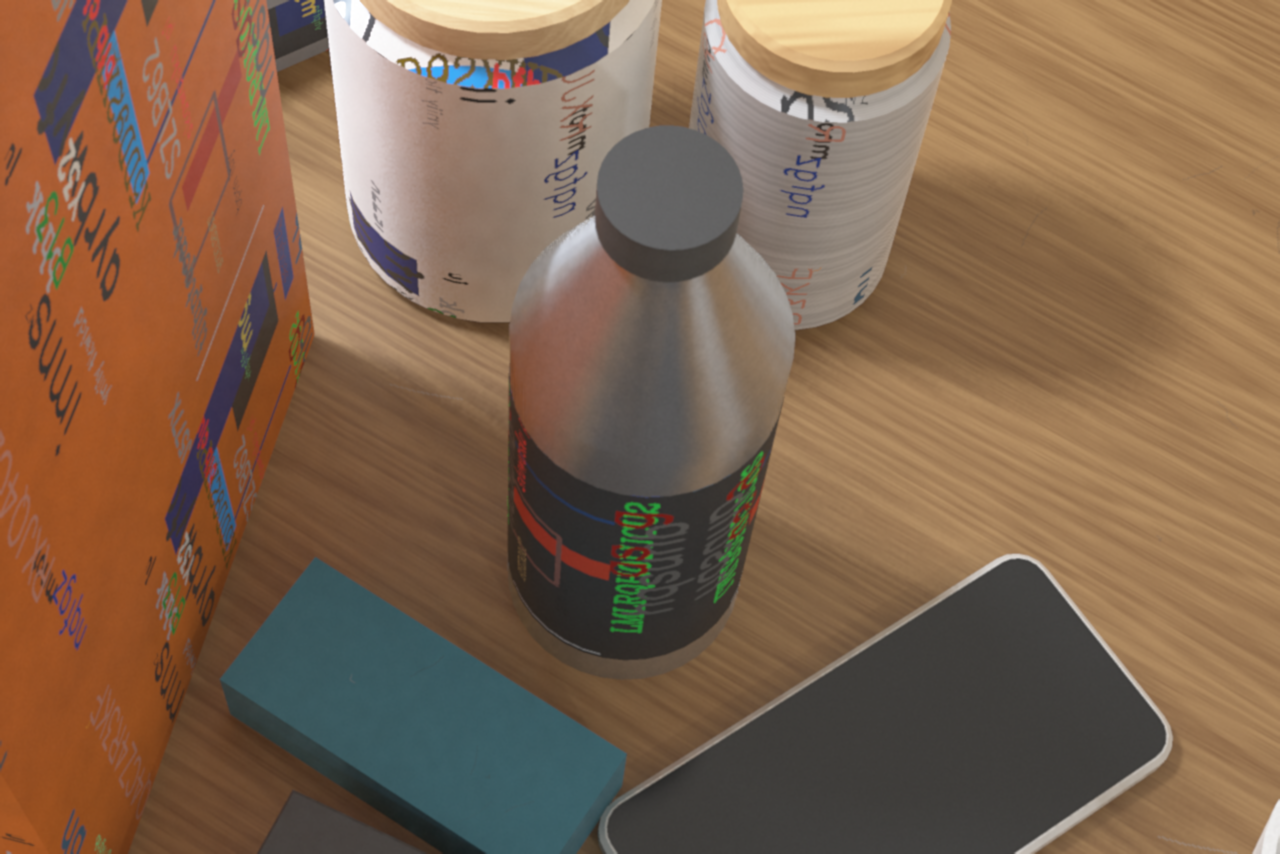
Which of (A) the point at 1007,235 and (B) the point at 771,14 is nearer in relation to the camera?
(B) the point at 771,14

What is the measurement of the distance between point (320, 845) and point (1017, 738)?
190 mm

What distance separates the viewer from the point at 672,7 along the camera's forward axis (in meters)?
0.739

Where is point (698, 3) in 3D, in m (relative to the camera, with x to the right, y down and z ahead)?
(0.019, -0.135, 0.741)

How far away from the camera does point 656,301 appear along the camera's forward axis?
19.20 inches

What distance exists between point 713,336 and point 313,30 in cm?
26.4

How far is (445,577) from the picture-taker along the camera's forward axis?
25.48 inches

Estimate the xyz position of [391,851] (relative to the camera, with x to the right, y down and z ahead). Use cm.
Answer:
(-6.1, 10.4, 56.8)

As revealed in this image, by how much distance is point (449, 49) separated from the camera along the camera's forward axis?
56.6 cm

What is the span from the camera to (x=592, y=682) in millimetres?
636

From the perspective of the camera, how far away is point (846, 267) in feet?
2.152

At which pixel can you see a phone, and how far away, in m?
[919, 740], 0.624 m

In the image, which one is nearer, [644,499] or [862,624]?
[644,499]

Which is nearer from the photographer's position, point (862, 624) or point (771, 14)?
point (771, 14)

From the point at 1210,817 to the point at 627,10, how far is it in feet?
0.873

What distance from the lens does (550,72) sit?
1.883 feet

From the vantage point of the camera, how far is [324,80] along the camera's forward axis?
2.361ft

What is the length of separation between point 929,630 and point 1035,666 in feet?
0.100
